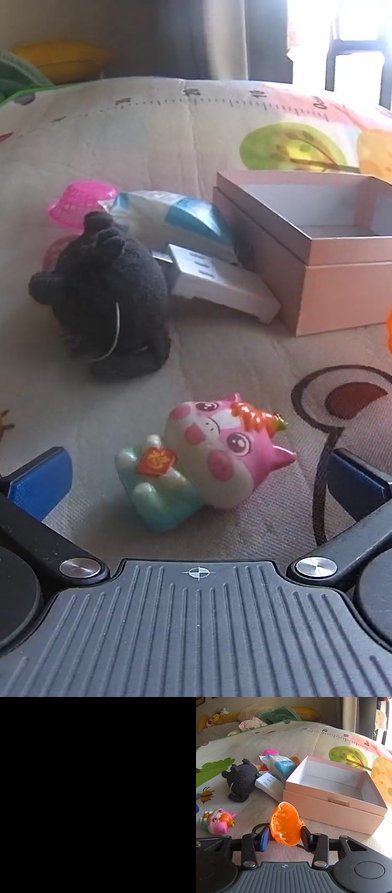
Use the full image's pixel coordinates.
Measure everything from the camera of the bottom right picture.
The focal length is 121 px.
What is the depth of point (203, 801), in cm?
25.4
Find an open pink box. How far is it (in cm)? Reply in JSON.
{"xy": [333, 807], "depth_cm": 19.5}
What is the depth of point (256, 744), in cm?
48.1
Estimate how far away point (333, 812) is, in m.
0.200
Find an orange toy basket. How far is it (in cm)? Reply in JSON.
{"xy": [285, 824], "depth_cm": 13.3}
